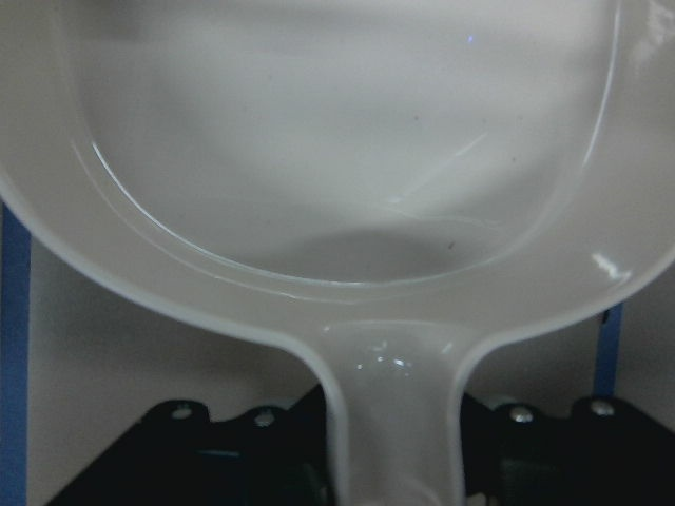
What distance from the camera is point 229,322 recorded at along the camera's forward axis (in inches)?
4.95

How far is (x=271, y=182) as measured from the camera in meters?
0.173

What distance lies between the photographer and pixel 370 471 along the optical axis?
107mm

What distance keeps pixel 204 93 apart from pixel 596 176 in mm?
140

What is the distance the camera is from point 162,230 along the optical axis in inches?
6.61

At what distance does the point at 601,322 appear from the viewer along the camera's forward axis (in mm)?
216

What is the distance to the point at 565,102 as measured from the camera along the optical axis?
18.1cm

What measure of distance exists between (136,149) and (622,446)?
159 mm

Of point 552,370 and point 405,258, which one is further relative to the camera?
point 552,370

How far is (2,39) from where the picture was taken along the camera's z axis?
13.4 centimetres

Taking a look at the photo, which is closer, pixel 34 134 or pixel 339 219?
pixel 34 134

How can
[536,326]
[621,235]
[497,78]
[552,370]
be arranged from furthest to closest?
[552,370] > [497,78] > [621,235] > [536,326]

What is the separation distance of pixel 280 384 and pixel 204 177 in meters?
0.085

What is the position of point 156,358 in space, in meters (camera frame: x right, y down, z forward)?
(-0.073, 0.041, 0.189)

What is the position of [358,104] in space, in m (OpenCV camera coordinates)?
(0.004, -0.052, 0.175)

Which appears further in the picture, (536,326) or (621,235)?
(621,235)

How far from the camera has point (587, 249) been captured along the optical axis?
163 mm

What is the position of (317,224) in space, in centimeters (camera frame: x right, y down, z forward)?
(-1.0, -1.0, 17.7)

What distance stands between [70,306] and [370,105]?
133 mm

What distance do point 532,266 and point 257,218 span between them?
0.316 feet

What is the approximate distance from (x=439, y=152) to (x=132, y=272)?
0.111m

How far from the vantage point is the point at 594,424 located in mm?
100

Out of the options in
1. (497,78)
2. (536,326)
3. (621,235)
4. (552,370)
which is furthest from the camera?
(552,370)
